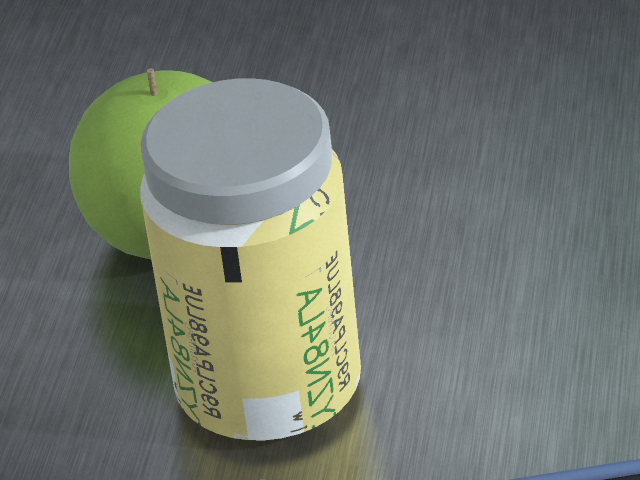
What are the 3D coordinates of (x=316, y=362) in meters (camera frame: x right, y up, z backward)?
(-0.001, -0.039, -0.689)

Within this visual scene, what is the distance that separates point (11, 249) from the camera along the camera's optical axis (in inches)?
31.43

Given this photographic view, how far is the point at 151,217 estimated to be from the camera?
66.3 cm

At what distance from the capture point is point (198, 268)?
2.161 ft

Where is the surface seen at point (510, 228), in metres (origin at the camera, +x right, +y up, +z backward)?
(0.070, 0.004, -0.784)

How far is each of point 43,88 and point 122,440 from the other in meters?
0.210

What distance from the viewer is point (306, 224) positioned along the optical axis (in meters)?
0.654

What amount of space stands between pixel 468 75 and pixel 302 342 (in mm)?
214

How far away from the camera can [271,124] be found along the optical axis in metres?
0.662

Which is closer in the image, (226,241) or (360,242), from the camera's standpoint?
(226,241)

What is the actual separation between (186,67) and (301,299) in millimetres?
233

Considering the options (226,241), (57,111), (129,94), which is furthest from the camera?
(57,111)

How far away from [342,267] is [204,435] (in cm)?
8.0

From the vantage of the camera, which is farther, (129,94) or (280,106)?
(129,94)

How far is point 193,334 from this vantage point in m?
0.681

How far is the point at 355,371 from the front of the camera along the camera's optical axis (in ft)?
2.343

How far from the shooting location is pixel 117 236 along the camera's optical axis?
0.759 m
